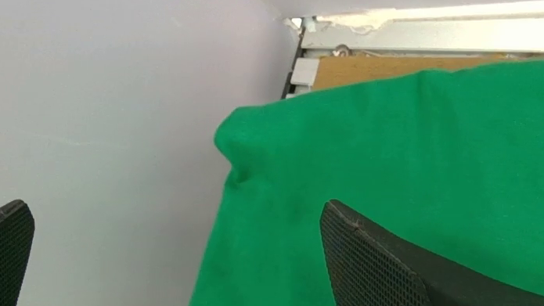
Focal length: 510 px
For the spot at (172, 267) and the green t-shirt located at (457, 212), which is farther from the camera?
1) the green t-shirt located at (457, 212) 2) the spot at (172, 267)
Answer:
2) the spot at (172, 267)
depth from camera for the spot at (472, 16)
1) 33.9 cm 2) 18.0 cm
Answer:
1) 33.9 cm
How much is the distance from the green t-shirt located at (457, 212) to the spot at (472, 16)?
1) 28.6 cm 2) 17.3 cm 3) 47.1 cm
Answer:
2) 17.3 cm
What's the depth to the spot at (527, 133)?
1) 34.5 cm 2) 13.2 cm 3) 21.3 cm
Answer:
3) 21.3 cm
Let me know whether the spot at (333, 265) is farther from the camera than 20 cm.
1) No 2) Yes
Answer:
1) No
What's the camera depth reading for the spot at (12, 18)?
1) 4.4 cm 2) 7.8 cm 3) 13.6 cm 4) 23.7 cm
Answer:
4) 23.7 cm
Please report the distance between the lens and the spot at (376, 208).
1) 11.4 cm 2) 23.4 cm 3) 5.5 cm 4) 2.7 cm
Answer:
2) 23.4 cm
